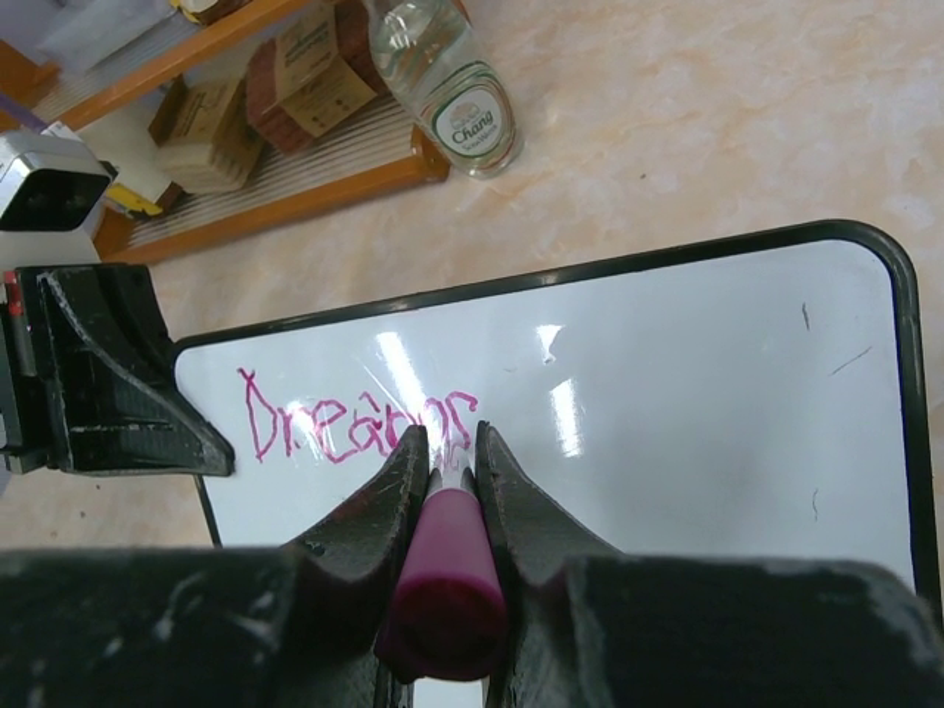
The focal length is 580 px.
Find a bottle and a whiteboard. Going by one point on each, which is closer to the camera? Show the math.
Bottle: at (434, 70), depth ≈ 36.2 cm
Whiteboard: at (699, 397), depth ≈ 18.2 cm
Compare the depths: 18.2 < 36.2
Answer: whiteboard
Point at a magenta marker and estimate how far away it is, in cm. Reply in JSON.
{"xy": [444, 630], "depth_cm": 6.9}
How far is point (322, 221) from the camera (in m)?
0.531
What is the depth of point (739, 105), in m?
0.355
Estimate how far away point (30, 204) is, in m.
0.262
